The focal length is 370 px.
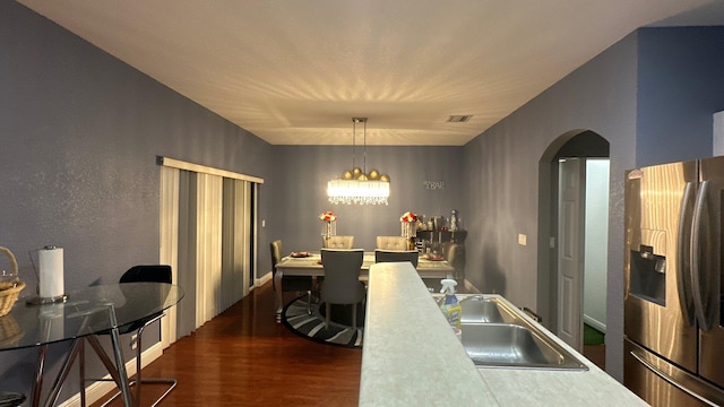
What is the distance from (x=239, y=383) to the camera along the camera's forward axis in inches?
116

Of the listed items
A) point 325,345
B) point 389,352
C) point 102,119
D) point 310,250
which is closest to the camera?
point 389,352

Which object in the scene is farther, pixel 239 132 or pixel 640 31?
pixel 239 132

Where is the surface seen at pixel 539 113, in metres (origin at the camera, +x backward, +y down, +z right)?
(-3.55, -0.87, 1.70)

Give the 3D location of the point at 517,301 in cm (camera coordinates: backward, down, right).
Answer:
(-406, 108, 171)

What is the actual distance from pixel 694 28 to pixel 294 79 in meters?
2.75

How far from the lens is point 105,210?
274 centimetres

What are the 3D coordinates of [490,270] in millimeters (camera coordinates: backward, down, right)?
(-5145, 939, 1792)

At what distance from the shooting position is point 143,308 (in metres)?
1.85

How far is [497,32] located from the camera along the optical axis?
2.29 metres

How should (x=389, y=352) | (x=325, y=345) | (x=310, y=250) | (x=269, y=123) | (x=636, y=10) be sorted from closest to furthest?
(x=389, y=352) → (x=636, y=10) → (x=325, y=345) → (x=269, y=123) → (x=310, y=250)

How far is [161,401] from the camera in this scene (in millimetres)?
2676

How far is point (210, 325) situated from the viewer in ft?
14.1

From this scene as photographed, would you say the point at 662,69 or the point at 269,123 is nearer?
the point at 662,69

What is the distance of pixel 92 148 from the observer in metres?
2.60

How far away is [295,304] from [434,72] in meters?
3.59

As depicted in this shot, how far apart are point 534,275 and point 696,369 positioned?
1.99 metres

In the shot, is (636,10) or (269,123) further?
(269,123)

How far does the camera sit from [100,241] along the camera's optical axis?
2674 millimetres

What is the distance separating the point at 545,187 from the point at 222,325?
12.6 feet

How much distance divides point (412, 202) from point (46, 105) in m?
5.51

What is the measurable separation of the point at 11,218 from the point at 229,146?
3.03m

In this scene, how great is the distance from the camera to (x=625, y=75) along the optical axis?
2334mm
